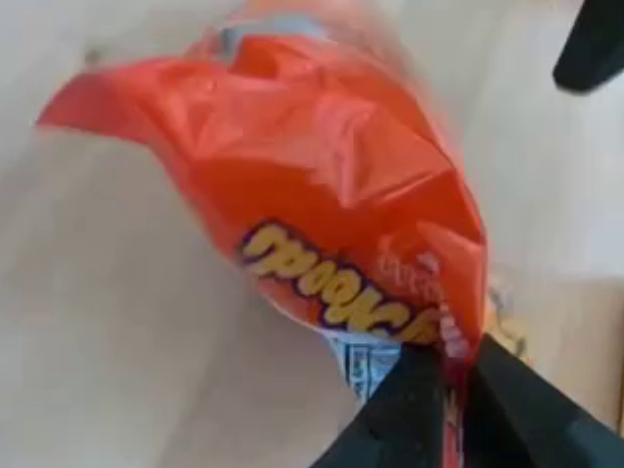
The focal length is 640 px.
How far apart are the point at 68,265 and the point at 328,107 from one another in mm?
81

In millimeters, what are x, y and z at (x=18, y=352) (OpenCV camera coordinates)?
(-63, 26, 143)

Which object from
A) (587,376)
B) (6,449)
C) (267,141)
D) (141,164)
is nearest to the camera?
(267,141)

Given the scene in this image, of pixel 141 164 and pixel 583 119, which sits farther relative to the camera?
pixel 583 119

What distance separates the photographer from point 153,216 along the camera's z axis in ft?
0.544

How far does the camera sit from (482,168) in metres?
0.254

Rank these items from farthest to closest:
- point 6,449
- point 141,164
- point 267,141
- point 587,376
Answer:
1. point 587,376
2. point 141,164
3. point 6,449
4. point 267,141

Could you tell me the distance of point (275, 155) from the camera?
9.7cm

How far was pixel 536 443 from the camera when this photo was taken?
65 millimetres

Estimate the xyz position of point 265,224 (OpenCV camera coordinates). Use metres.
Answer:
(-0.007, -0.001, 0.099)

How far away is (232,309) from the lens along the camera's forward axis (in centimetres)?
17.6

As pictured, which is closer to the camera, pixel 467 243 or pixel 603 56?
pixel 467 243

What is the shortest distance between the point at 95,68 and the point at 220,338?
0.074m

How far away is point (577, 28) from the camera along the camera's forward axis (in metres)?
0.148

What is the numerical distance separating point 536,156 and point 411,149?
19.8 centimetres

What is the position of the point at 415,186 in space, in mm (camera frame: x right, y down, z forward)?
(16, -7, 98)

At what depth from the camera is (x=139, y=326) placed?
0.524ft

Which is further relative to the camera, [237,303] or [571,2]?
[571,2]

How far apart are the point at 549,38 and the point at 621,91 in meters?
0.072

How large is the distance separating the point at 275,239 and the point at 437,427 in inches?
1.58

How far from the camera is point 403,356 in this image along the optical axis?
0.097 metres

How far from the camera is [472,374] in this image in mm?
87
